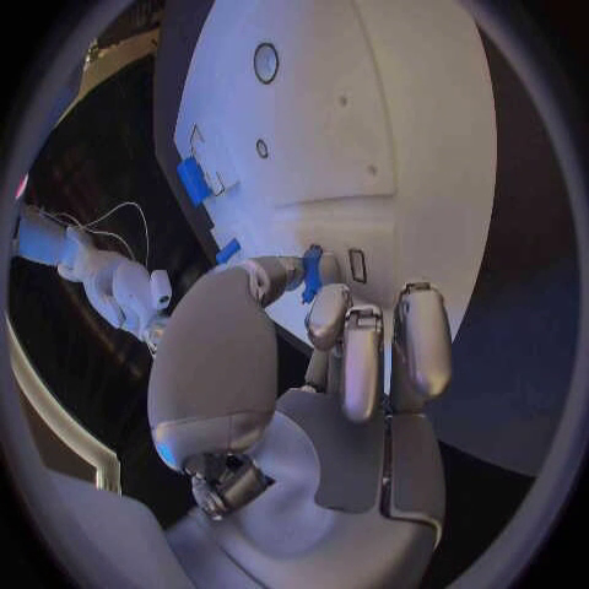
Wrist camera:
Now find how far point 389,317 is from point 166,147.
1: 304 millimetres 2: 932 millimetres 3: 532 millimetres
3
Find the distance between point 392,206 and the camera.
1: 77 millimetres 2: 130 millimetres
1
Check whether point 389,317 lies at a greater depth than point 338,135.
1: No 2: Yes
2
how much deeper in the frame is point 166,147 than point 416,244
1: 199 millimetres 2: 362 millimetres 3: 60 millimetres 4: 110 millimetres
1
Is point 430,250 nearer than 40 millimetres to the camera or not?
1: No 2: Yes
1
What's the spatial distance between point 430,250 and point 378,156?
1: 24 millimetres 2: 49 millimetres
2
